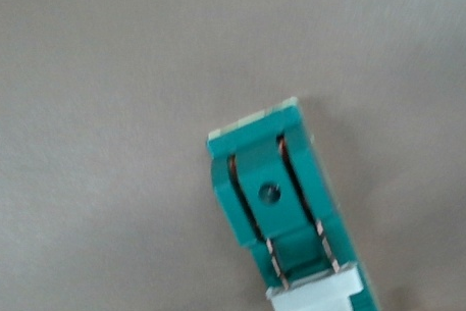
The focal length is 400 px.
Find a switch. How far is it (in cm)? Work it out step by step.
Location: (289, 232)
Edges: (252, 256), (342, 220)
Apparent size = √((342 − 252)² + (256 − 220)²) = 97 px
Actual size ≈ 4.1 cm
Distance = focal length × actual size ÷ apparent size = 400 × 4.1 ÷ 97 = 16.9 cm
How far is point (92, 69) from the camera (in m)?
0.189
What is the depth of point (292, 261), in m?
0.165
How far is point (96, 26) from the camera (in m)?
0.184
